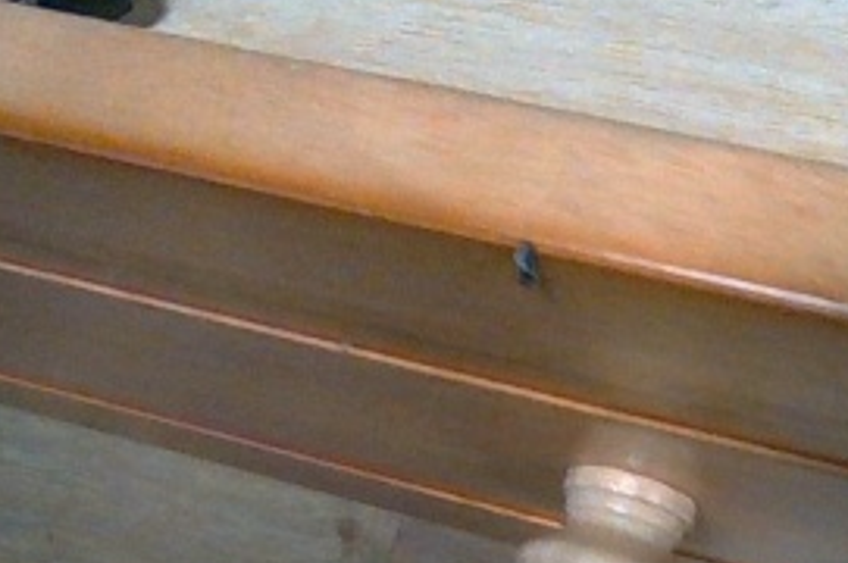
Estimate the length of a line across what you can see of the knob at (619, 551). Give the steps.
Actual size ≈ 1.8 cm
Opposite edges: (532, 543), (672, 557)
Size in the image = √((672 − 532)² + (557 − 543)²) = 141 px
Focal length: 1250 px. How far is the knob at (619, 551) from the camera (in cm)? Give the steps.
Depth = focal length × actual size / size in the image = 1250 × 1.8 / 141 = 16.0 cm
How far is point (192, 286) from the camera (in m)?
0.142
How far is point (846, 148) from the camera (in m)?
0.219
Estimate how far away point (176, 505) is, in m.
0.547
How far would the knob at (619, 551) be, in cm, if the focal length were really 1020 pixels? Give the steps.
Depth = focal length × actual size / size in the image = 1020 × 1.8 / 141 = 13.0 cm
